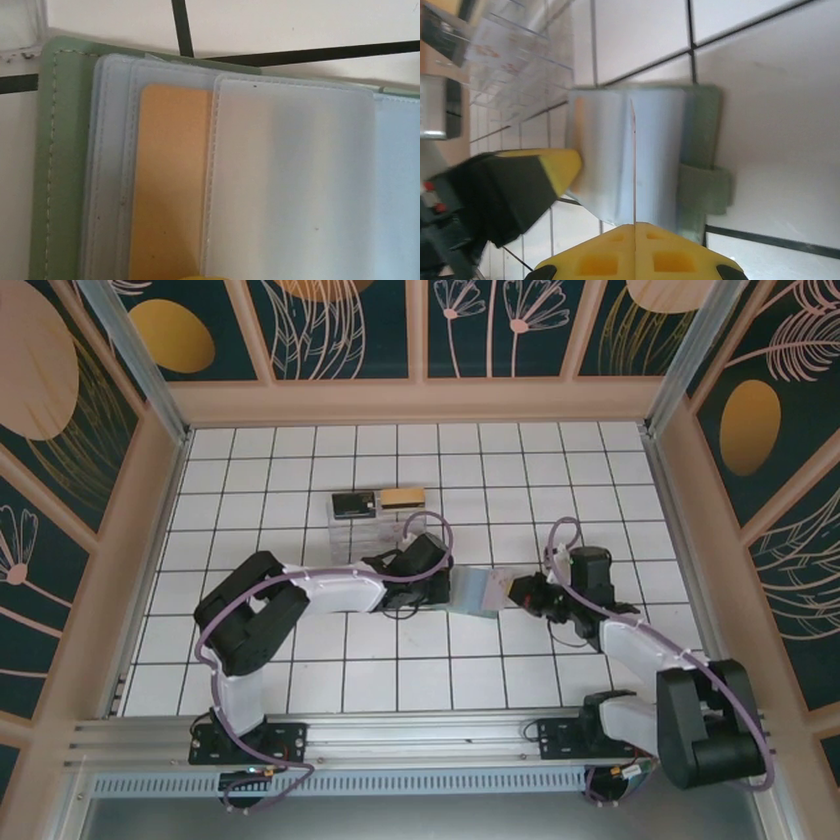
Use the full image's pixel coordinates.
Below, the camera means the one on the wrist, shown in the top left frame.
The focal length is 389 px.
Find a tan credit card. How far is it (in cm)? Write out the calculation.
Pixel: (171, 192)
Edges: (135, 190), (202, 195)
Apparent size = √((202 - 135)² + (195 - 190)²) = 67 px
Physical size ≈ 1.7 cm
Depth = focal length · physical size / apparent size = 389 · 1.7 / 67 = 9.9 cm
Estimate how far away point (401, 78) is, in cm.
13.4
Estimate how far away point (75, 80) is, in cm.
8.9
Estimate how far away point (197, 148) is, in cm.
9.4
